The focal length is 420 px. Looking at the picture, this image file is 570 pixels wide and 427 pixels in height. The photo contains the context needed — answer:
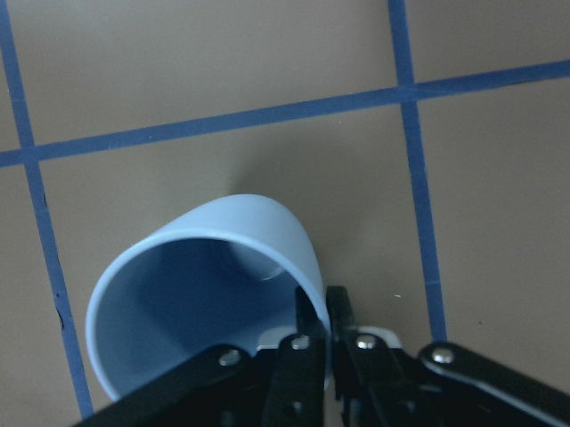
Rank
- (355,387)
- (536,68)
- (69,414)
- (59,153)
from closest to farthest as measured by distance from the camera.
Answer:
(355,387) < (536,68) < (59,153) < (69,414)

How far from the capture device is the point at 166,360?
0.165 metres

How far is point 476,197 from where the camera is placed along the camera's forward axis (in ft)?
0.820

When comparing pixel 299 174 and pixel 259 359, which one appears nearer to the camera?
pixel 259 359

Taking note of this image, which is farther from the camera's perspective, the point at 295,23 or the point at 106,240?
the point at 106,240

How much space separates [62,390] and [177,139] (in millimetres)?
191

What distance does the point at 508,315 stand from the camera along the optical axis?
0.848ft

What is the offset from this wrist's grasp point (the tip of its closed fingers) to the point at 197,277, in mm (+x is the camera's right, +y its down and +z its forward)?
(-60, -5, 54)

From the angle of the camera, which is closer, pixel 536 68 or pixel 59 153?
pixel 536 68

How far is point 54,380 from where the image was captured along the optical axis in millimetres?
284

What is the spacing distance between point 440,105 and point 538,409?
0.193 meters

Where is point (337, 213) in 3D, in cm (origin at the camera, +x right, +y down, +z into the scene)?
(2.8, 0.1, 25.6)

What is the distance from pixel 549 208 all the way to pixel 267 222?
0.181 metres

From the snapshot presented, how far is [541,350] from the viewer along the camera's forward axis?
260 mm

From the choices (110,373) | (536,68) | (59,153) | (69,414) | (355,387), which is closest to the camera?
(355,387)

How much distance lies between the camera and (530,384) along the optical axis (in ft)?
0.313

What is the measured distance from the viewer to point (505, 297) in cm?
25.7

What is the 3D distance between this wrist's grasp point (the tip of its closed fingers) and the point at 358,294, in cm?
10.9

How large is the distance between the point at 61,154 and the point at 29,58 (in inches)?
2.40

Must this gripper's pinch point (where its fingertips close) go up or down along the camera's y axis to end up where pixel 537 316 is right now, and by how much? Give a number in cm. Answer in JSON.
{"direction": "down", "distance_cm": 2.6}

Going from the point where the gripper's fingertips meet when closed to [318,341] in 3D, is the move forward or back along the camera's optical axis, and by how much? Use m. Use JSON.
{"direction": "back", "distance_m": 0.042}

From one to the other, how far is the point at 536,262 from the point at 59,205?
301mm

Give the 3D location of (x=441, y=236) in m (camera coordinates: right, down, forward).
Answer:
(0.091, 0.015, 0.254)

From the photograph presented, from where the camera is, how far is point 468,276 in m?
0.257

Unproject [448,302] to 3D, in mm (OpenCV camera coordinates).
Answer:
(97, 57, 260)

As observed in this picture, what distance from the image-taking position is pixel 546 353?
0.853 feet

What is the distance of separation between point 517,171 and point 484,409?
0.613 ft
